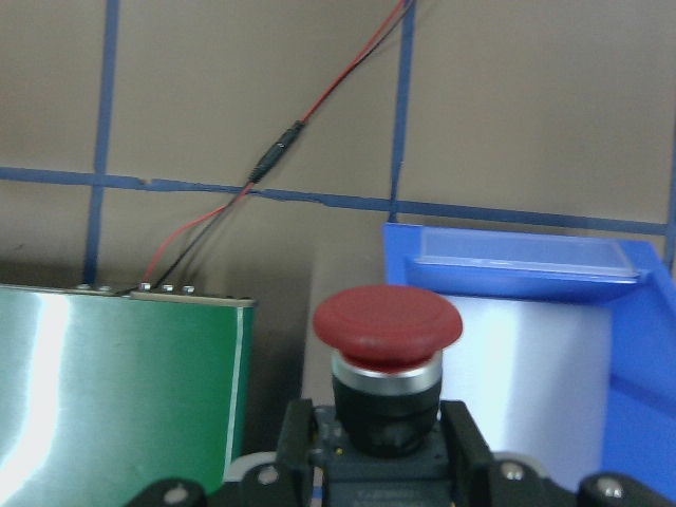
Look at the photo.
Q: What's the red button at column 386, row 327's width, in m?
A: 0.041m.
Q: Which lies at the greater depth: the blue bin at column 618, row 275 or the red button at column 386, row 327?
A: The blue bin.
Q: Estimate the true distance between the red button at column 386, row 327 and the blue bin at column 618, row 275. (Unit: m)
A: 0.280m.
